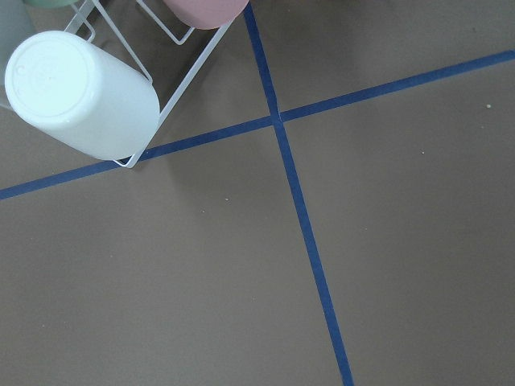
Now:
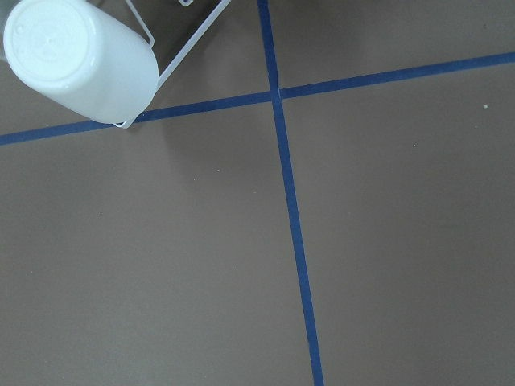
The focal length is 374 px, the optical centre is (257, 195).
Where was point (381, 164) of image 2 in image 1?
[391, 175]
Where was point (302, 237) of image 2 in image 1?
[320, 259]
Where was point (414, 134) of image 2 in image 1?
[420, 142]
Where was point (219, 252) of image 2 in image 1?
[235, 284]
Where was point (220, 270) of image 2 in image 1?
[239, 303]
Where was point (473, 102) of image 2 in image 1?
[475, 103]
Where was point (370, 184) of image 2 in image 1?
[383, 196]
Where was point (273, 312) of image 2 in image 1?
[300, 342]
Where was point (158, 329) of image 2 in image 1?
[179, 374]
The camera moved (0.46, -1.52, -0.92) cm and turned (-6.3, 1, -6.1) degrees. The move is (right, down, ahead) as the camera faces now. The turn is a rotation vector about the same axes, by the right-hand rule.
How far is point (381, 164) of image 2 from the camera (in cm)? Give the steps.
Same point in image 1: (391, 175)
Lens distortion: small
Without the rotation = (391, 175) rotated by (6.3, -1, 6.1) degrees = (389, 148)
Parallax in y = 148 - 164 = -16 px
Pixels from centre = 148 - 195 = -47 px
Depth = (focal length * move down - pixels from centre * move ahead) / parallax = (374 * (-1.52) - (-47) * (-0.92)) / (-16) = (-568.48 - 43.24) / (-16) = -611.72 / (-16) = 38.2 cm
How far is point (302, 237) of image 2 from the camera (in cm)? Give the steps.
Same point in image 1: (320, 259)
Lens distortion: small
Without the rotation = (320, 259) rotated by (6.3, -1, 6.1) degrees = (308, 223)
Parallax in y = 223 - 237 = -14 px
Pixels from centre = 223 - 195 = 28 px
Depth = (focal length * move down - pixels from centre * move ahead) / parallax = (374 * (-1.52) - 28 * (-0.92)) / (-14) = (-568.48 - (-25.76)) / (-14) = -542.72 / (-14) = 38.8 cm
